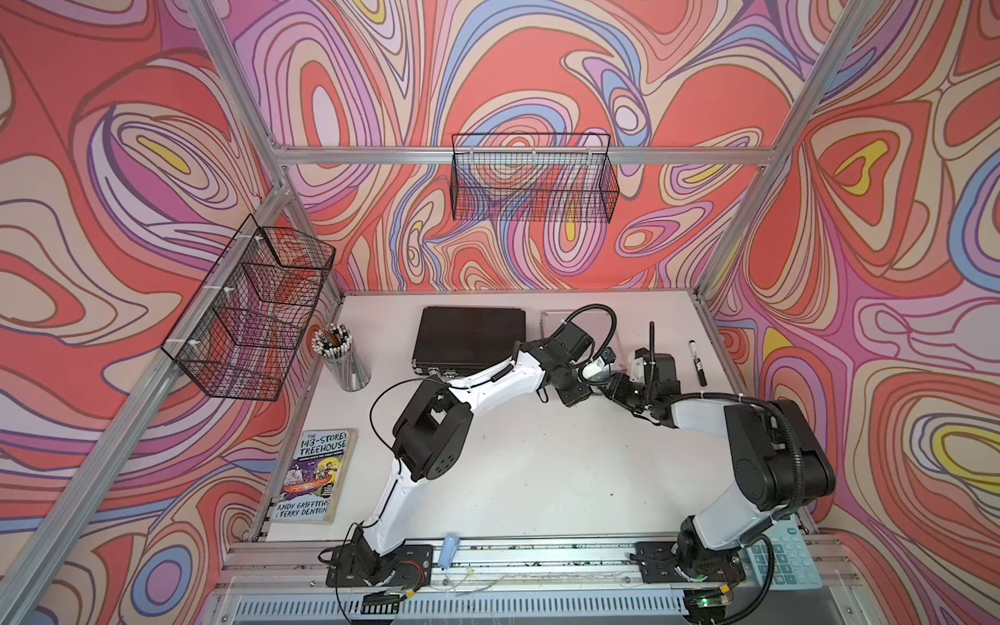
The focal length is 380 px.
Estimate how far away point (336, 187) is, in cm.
97.7
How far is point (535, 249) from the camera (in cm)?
114.5
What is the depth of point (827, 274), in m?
0.777
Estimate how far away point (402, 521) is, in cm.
61.4
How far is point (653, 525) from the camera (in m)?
0.801
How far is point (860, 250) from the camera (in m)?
0.708
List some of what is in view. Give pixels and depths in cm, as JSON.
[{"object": "clear plastic pencil jar", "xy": [333, 340], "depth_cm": 91.1}, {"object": "treehouse children's book", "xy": [319, 471], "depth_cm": 83.9}, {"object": "aluminium base rail", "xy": [658, 573], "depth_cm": 73.8}, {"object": "small blue cylinder", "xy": [450, 544], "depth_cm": 74.1}]
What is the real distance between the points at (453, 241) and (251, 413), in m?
0.666
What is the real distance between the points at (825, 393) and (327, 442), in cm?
108.4
